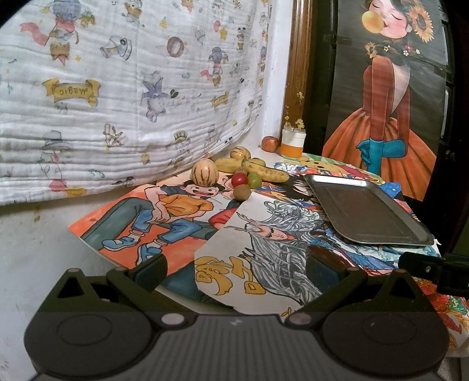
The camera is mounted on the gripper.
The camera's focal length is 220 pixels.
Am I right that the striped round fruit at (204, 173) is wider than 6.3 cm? No.
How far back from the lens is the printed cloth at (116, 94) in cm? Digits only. 20.6
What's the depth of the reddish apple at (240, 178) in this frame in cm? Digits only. 38.4
